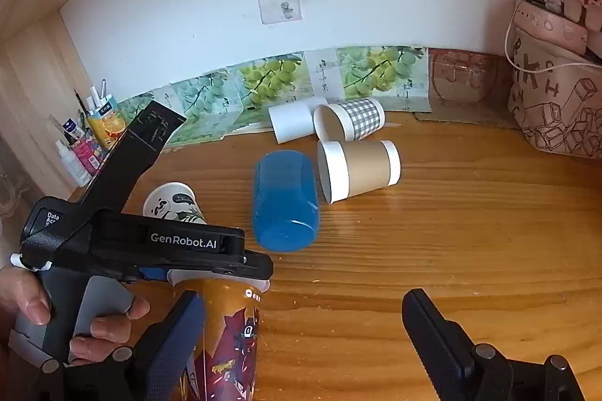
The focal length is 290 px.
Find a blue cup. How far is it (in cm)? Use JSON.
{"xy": [286, 204], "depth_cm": 27.1}
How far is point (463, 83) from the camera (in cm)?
40.9
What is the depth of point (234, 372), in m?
0.171
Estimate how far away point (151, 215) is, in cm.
29.6
